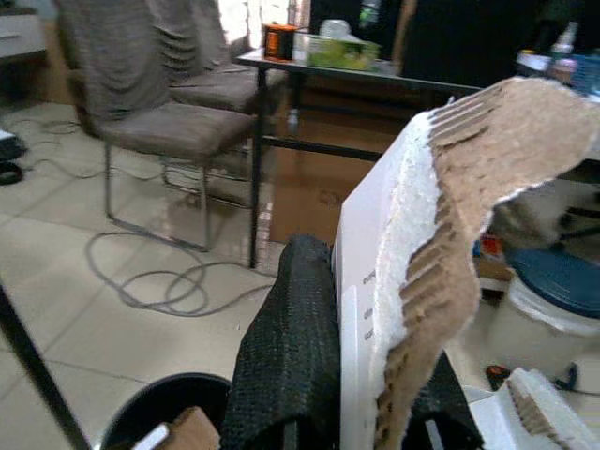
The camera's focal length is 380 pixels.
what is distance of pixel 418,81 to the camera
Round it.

approximately 96 cm

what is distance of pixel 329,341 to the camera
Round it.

approximately 6 cm

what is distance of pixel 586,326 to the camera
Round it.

approximately 90 cm

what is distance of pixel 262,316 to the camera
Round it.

approximately 7 cm

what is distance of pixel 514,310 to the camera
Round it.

approximately 100 cm

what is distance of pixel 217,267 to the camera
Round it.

approximately 131 cm

